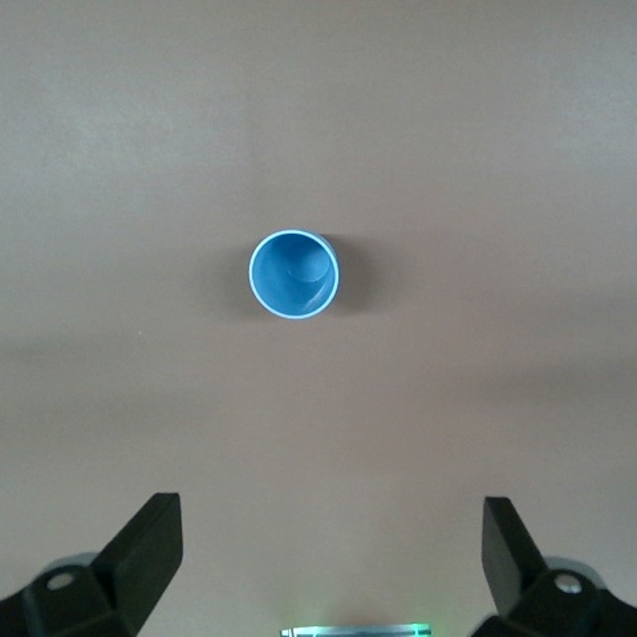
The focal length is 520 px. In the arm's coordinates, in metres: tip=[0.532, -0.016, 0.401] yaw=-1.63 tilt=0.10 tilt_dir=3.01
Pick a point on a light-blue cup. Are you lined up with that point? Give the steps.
Light-blue cup: at (295, 262)
Spot straight below the gripper: (359, 294)
Gap right in the picture ≈ -0.069 m
Gap up in the picture ≈ 0.037 m
Picture right, in the arm's axes = (cos(yaw), sin(yaw)) = (cos(-1.63), sin(-1.63)) = (-0.059, -0.998)
Picture up, in the arm's axes = (-sin(yaw), cos(yaw)) = (0.998, -0.059)
Move = gap right × picture right + gap up × picture up = -0.069 × (-0.059, -0.998) + 0.037 × (0.998, -0.059) = (0.041, 0.067) m
New position = tip + move = (0.532, -0.016) + (0.041, 0.067) = (0.573, 0.051) m
Length of the move = √(0.041² + 0.067²) = 0.079 m
Lined up (within 0.02 m)? 0.079 ≥ 0.02, so no
